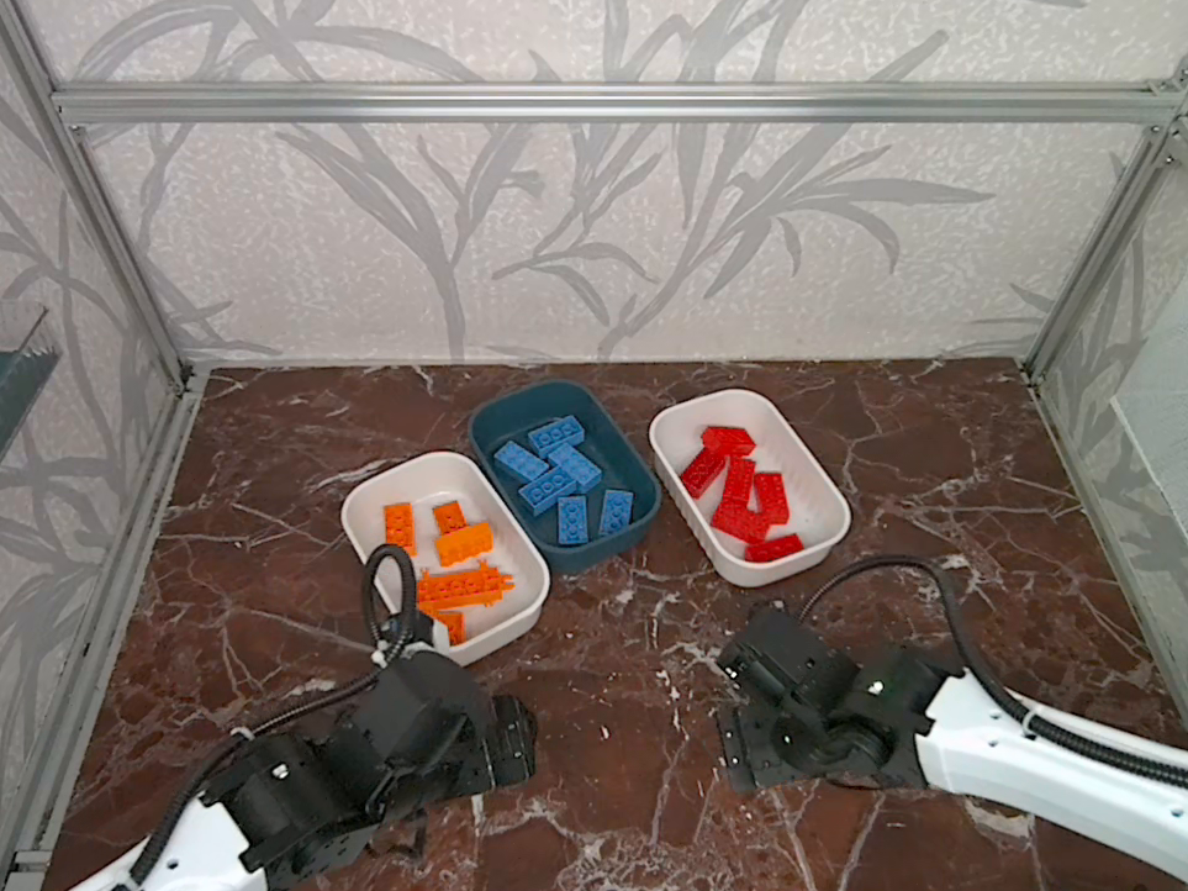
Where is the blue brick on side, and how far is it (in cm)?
(555, 435), 112.5 cm
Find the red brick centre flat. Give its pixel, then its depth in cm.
(759, 543), 103.7 cm
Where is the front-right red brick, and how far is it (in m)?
(701, 472), 1.083 m
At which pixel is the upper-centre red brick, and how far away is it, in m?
(723, 449), 1.102 m
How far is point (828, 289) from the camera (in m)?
1.19
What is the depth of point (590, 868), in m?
0.83
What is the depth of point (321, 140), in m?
1.02
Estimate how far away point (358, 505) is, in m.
1.02
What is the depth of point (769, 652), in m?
0.64
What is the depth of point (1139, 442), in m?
0.89
